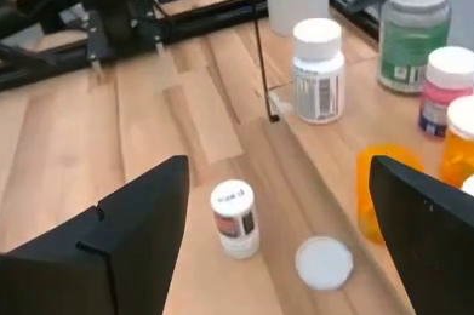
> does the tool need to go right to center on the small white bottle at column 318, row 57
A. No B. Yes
B.
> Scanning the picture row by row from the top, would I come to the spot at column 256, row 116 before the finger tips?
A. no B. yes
B.
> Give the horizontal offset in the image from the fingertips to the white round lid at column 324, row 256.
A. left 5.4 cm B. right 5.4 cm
B.
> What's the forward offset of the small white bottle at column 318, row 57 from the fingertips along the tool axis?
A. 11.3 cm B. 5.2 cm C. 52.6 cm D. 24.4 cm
D.
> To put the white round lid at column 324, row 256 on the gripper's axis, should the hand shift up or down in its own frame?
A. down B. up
A.
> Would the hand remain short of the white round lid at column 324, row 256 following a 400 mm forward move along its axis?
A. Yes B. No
B.
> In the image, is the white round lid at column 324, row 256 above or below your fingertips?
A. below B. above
A.
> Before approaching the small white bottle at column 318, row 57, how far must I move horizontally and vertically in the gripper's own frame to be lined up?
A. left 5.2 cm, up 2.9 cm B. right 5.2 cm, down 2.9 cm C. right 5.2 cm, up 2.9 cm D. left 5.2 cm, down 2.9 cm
B.
